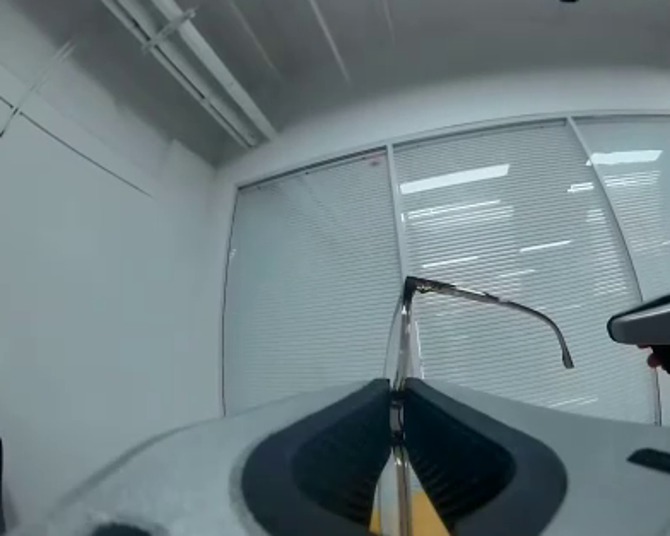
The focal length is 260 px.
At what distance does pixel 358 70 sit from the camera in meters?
1.65

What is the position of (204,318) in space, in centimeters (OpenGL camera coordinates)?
(-79.7, -30.5, -153.7)

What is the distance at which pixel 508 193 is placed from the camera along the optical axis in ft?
3.36

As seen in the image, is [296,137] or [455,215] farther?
[296,137]

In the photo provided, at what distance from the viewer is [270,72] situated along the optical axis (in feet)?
5.88

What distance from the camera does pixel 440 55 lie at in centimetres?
140.8

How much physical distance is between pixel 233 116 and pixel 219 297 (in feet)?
3.82

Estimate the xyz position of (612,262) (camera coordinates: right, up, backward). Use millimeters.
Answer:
(1221, 10, -740)

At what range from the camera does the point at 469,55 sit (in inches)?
51.77

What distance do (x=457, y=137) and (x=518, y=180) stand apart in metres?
0.42

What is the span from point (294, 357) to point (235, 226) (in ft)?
3.05

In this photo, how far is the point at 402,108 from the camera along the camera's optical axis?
1.40 m

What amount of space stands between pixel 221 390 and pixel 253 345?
349mm

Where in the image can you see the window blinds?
(513,246)

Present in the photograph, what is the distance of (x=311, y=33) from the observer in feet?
5.39

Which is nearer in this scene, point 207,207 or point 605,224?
point 605,224

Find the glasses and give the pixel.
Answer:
(400, 332)

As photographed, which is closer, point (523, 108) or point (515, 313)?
point (515, 313)

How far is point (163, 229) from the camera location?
145.0 centimetres
